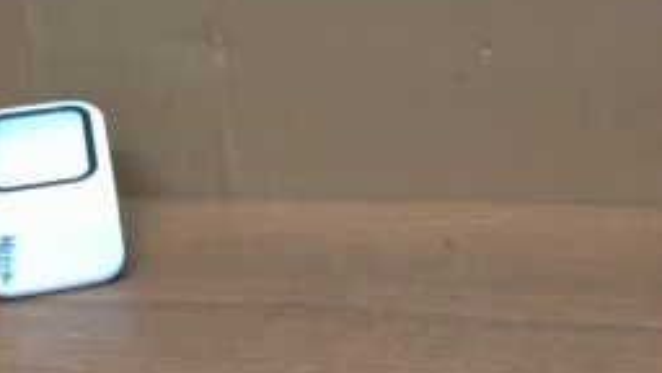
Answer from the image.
How much greater is the camera distance to the point at (533,68) than to the point at (19,242)? Answer in millimeters. About 78 mm
The point at (585,125) is how far from the camera? Answer in millimeters. About 599 mm
Looking at this photo, what's the depth of the point at (539,125)? Answer in millimeters. About 604 mm
What distance is the point at (306,3) from the camera at? Answer in millimeters. About 597 mm
I need to know if the point at (590,16) is closer than 300 mm to the camera. True or false? False
How far back from the lens is the point at (446,231)? Answer in millimeters. About 588 mm
How long would a straight line from the point at (306,3) to the point at (590,16) be? Answer in millimeters. About 194 mm
